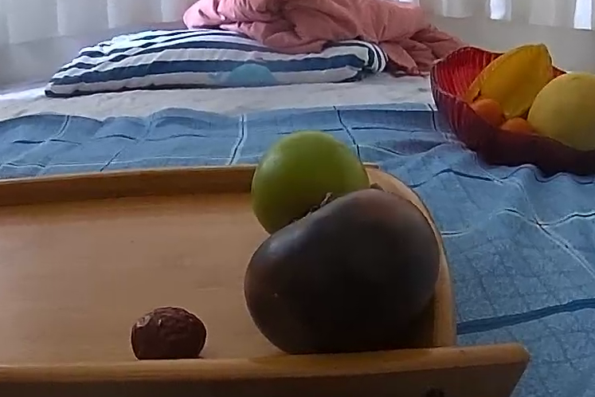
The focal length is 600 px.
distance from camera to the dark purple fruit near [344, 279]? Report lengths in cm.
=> 17.4 centimetres.
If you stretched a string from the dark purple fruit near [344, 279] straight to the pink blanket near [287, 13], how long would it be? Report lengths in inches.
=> 43.9 inches.
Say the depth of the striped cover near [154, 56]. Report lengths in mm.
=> 1156 millimetres.
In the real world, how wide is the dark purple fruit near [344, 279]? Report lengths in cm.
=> 6.1 centimetres.
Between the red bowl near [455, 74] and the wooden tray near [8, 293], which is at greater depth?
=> The red bowl.
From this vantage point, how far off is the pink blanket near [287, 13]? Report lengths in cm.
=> 114.3 centimetres.
